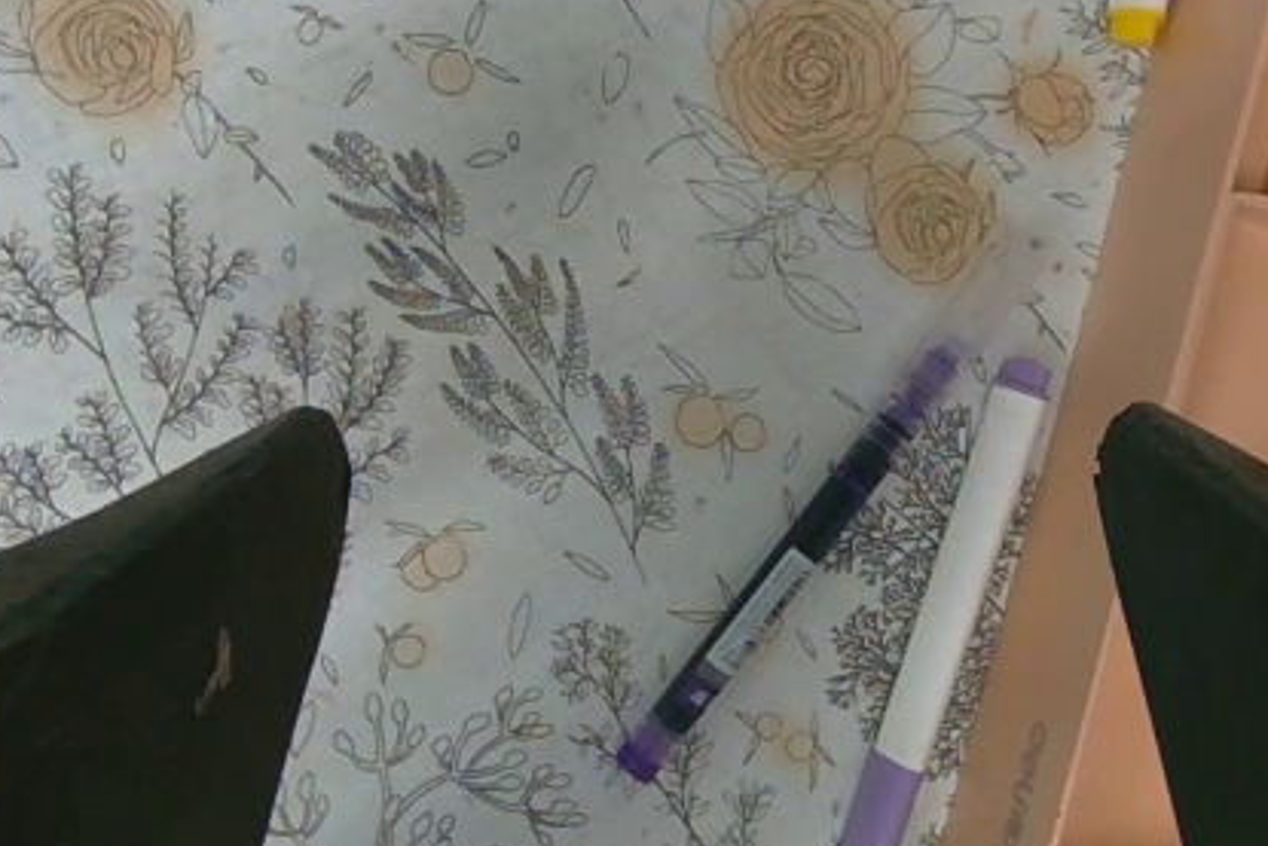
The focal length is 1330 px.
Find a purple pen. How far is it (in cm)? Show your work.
Location: (1006, 273)
Endpoints: (630, 774), (1030, 249)
Apparent size = sqrt((1030 - 630)**2 + (774 - 249)**2) = 660 px
Actual size ~ 14.4 cm
Depth = focal length * actual size / apparent size = 1330 * 14.4 / 660 = 29.0 cm
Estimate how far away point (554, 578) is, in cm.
27.8
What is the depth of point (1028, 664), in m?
0.286
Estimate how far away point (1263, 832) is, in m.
0.105
